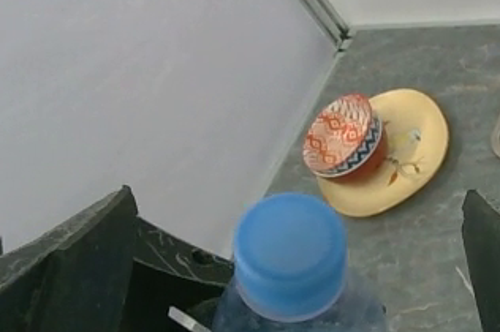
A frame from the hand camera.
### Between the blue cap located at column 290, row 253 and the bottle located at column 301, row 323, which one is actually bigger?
bottle

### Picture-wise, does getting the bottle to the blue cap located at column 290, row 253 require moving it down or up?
up

